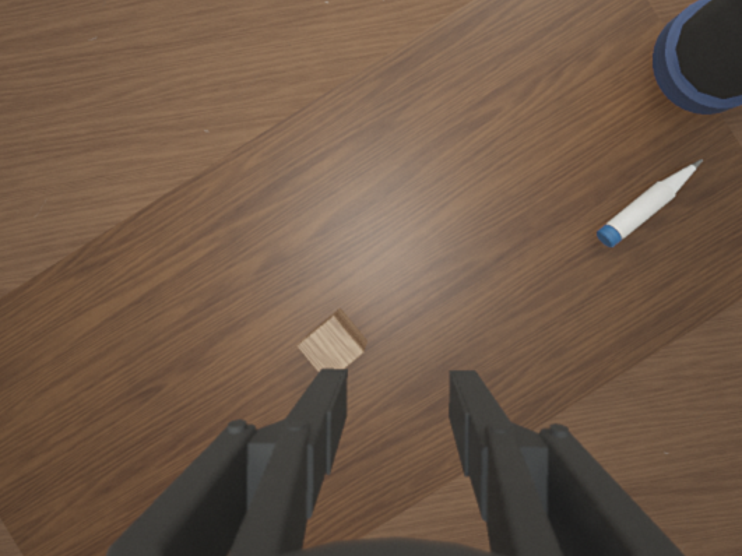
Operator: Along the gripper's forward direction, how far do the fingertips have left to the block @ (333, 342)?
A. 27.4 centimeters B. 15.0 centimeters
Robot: B. 15.0 centimeters
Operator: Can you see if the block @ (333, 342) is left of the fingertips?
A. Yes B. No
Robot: A. Yes
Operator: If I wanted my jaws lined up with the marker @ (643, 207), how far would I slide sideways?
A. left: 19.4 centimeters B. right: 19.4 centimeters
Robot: B. right: 19.4 centimeters
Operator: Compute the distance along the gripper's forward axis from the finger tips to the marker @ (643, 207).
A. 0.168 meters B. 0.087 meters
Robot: A. 0.168 meters
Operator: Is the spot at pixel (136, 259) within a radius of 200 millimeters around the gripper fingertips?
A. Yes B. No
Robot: B. No
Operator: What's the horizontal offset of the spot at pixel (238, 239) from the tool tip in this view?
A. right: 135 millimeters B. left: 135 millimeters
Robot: B. left: 135 millimeters
